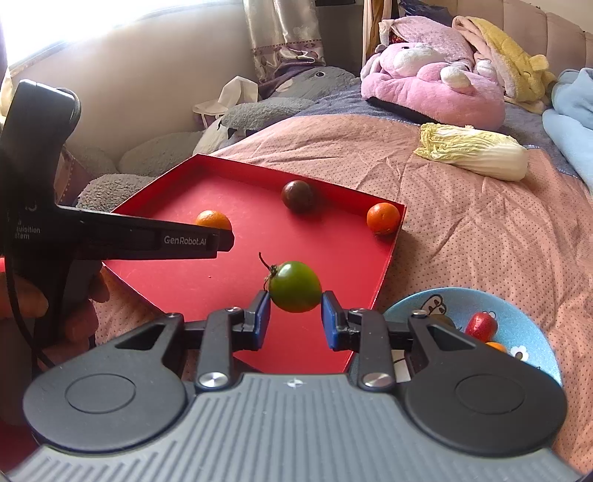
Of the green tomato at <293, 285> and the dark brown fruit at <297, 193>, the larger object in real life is the dark brown fruit.
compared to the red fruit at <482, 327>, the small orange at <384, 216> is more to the left in this shot.
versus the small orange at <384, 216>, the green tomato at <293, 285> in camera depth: closer
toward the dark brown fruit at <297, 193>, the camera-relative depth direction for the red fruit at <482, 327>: farther
